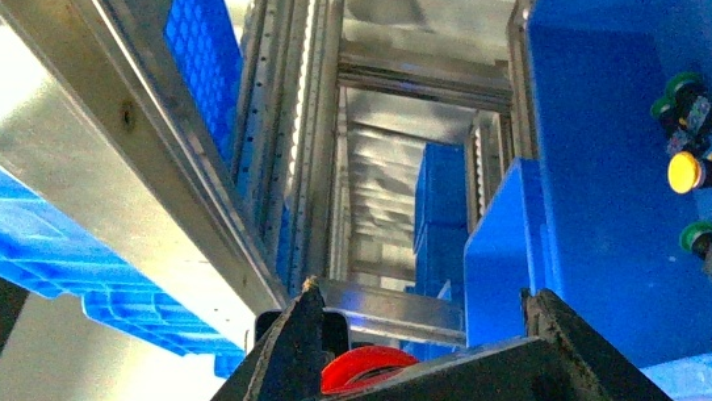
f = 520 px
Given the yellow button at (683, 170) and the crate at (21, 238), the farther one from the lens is the yellow button.
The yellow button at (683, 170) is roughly 2.9 centimetres across.
